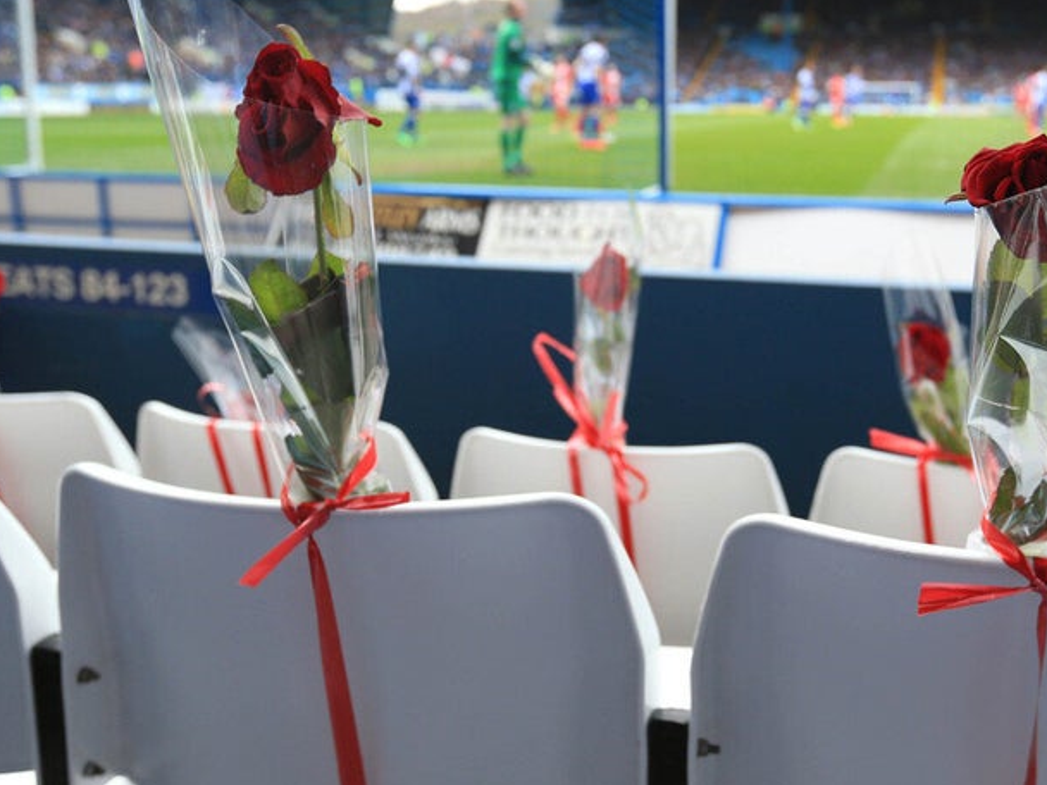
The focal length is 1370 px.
Question: Check if the sign reading seats 84-123 at (100,286) is closer to camera than the white plastic seat at (961,505).
Answer: no

Question: For my depth test, please say which of the red ribbon bow at (593,436) and the spot at (710,412) is the farther object.
Answer: the spot at (710,412)

Question: Could you estimate how far the spot at (424,410) is from the camera?
Answer: 8.2 ft

Question: In this photo, does the spot at (188,568) lie less than 6.5 ft from the point the shot was taken from?
Answer: yes

Question: depth from camera for the spot at (217,145)
Answer: 4.5 ft

